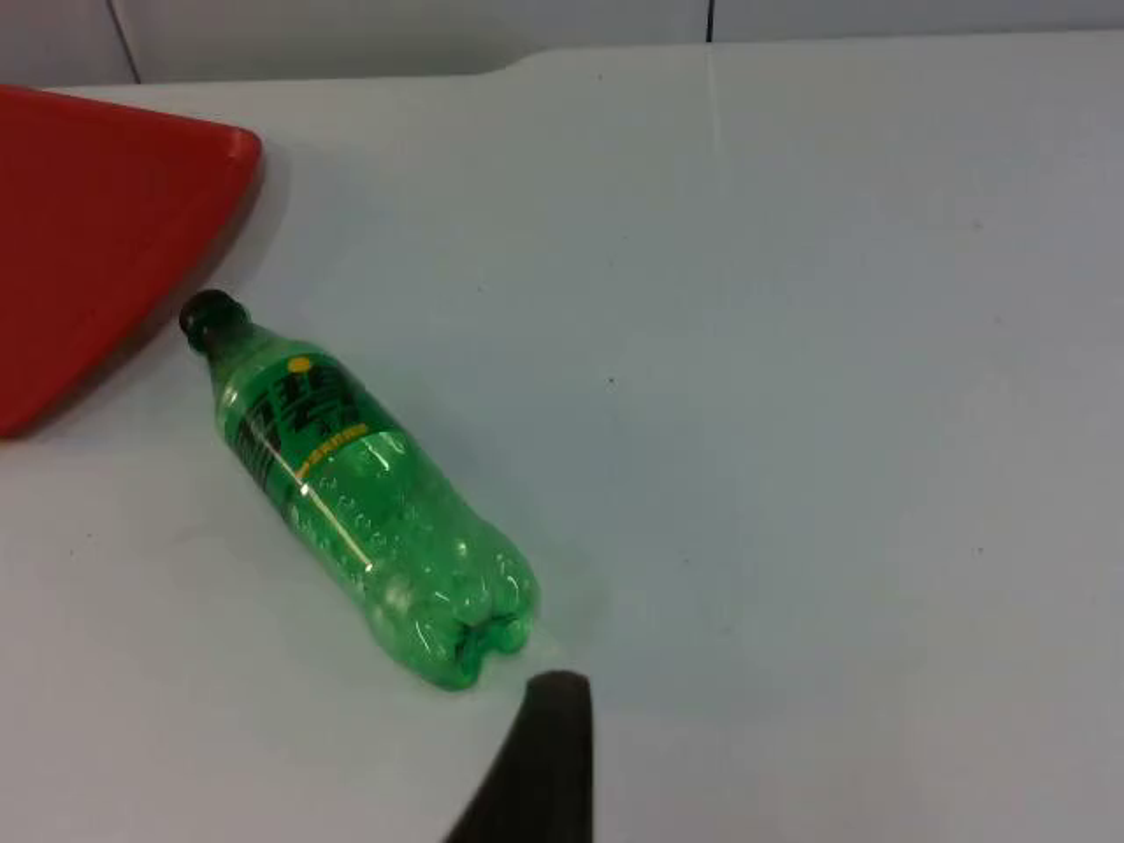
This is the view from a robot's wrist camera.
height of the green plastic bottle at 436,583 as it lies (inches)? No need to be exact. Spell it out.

two inches

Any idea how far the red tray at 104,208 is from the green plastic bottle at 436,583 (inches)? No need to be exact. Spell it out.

fourteen inches

